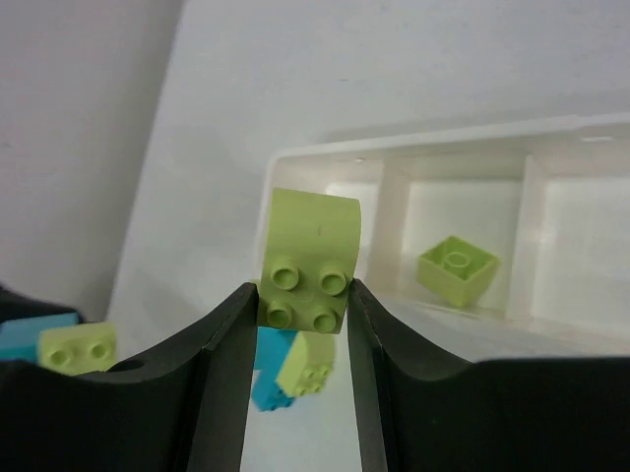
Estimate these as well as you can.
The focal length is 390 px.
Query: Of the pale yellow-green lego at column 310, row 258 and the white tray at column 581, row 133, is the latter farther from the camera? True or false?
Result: True
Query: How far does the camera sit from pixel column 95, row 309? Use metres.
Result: 0.699
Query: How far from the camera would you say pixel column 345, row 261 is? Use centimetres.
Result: 13.0
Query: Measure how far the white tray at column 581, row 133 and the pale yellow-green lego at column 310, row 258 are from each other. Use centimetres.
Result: 12.7
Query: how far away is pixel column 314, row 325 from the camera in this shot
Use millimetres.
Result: 135
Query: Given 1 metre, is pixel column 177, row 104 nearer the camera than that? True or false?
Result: True
